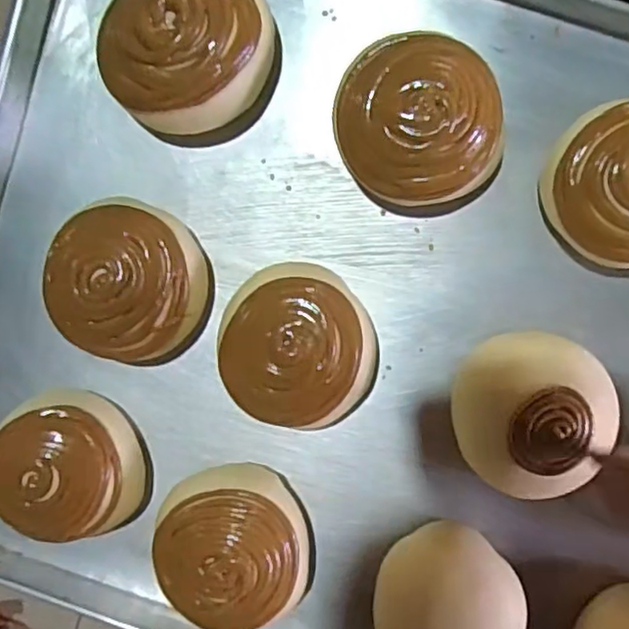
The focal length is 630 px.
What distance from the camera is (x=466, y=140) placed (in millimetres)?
334

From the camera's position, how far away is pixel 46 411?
38.5 centimetres

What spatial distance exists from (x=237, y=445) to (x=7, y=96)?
25.9cm

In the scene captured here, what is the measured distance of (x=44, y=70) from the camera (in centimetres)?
40.2

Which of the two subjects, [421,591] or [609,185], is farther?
[421,591]

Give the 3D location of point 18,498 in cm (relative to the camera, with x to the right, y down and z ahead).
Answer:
(-17.2, 10.7, 37.8)

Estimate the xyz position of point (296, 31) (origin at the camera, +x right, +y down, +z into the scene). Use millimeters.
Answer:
(-11, -173, 385)

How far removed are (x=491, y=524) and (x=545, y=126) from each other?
255mm

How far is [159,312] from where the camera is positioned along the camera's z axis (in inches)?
14.54

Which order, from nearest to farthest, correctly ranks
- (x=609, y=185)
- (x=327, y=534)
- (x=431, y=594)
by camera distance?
(x=609, y=185) < (x=431, y=594) < (x=327, y=534)

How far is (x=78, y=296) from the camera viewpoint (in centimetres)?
36.1

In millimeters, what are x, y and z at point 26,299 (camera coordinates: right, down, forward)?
(-190, -10, 425)

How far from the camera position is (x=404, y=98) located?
13.07 inches

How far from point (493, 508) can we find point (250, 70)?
12.21 inches

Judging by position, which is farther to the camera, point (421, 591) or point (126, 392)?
point (126, 392)

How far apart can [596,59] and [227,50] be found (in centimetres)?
21.7

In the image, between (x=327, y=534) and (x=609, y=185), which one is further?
(x=327, y=534)

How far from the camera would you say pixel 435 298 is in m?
0.396

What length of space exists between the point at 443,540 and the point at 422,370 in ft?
0.335

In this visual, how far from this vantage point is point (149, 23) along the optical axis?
339 millimetres

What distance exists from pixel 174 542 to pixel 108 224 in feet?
0.626

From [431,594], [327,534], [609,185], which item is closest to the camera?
[609,185]

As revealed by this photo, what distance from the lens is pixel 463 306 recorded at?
39.5 cm
